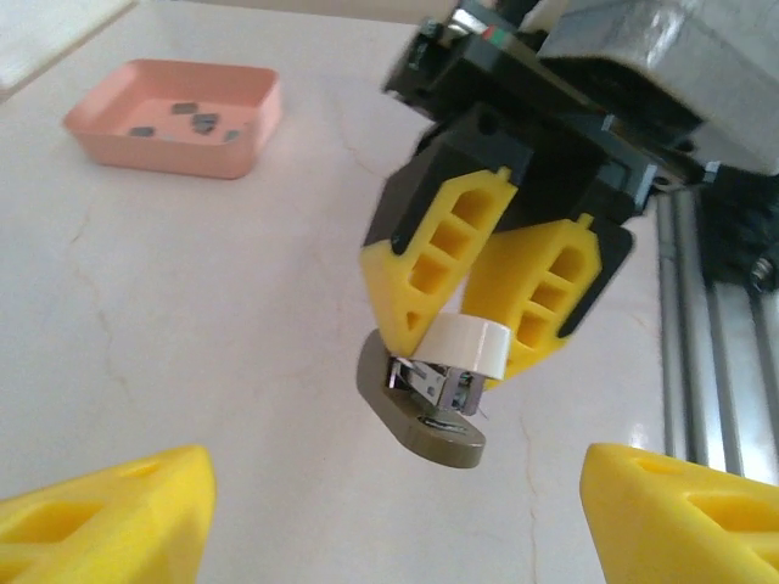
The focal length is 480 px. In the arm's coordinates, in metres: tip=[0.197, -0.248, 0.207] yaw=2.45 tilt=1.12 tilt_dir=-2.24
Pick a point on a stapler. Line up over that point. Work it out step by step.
Stapler: at (436, 387)
Where the gripper would land: below the image
Gap right in the image ≈ 0.010 m
Gap up in the image ≈ 0.035 m
Image right, in the arm's axes = (cos(yaw), sin(yaw)) = (cos(2.45), sin(2.45)) = (-0.770, 0.638)
Image up, in the arm's axes = (-sin(yaw), cos(yaw)) = (-0.638, -0.770)
Move = gap right × image right + gap up × image up = 0.010 × (-0.770, 0.638) + 0.035 × (-0.638, -0.770) = (-0.030, -0.021) m
New position = tip + move = (0.197, -0.248) + (-0.030, -0.021) = (0.167, -0.269) m
Distance to move = √((-0.030)² + (-0.021)²) = 0.037 m
Already lined up (within 0.02 m)? 0.037 ≥ 0.02, so no
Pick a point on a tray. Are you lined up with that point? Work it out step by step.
Tray: at (171, 149)
Where the gripper would land: below the image
Gap right in the image ≈ -0.209 m
Gap up in the image ≈ 0.336 m
Image right, in the arm's axes = (cos(yaw), sin(yaw)) = (cos(2.45), sin(2.45)) = (-0.770, 0.638)
Image up, in the arm's axes = (-sin(yaw), cos(yaw)) = (-0.638, -0.770)
Move = gap right × image right + gap up × image up = -0.209 × (-0.770, 0.638) + 0.336 × (-0.638, -0.770) = (-0.053, -0.392) m
New position = tip + move = (0.197, -0.248) + (-0.053, -0.392) = (0.144, -0.640) m
Distance to move = √((-0.053)² + (-0.392)²) = 0.396 m
Lined up (within 0.02 m)? 0.396 ≥ 0.02, so no
